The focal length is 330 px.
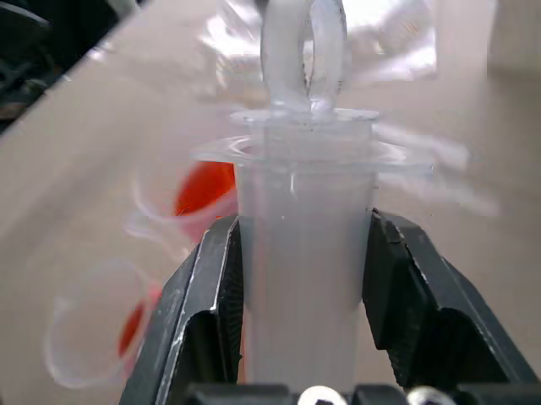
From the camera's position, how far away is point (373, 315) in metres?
0.078

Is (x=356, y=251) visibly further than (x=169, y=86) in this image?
No

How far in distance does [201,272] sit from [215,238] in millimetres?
11

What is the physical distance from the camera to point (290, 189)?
75mm

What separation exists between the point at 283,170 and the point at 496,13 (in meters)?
0.279

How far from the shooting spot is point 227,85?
37.6cm

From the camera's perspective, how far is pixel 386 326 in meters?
0.073

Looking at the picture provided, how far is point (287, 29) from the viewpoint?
7.0 centimetres

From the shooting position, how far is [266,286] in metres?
0.085

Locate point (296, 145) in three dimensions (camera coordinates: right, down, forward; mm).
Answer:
(7, -12, 74)

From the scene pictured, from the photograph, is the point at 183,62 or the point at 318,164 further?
the point at 183,62

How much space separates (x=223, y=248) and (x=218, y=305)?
0.015 m

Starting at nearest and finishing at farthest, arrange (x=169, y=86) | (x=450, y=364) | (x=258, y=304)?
(x=450, y=364) < (x=258, y=304) < (x=169, y=86)

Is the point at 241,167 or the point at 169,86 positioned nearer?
the point at 241,167

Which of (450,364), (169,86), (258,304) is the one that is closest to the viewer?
(450,364)

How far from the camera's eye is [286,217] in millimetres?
78

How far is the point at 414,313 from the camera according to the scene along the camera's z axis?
0.063 metres

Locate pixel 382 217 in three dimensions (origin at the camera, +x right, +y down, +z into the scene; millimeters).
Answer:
(28, 4, 79)

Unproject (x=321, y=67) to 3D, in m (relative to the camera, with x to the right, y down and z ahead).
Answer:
(0.012, -0.030, 0.074)

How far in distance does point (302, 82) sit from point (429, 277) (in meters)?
0.048

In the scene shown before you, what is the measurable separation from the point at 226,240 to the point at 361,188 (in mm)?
33

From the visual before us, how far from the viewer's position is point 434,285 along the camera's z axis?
0.061 m
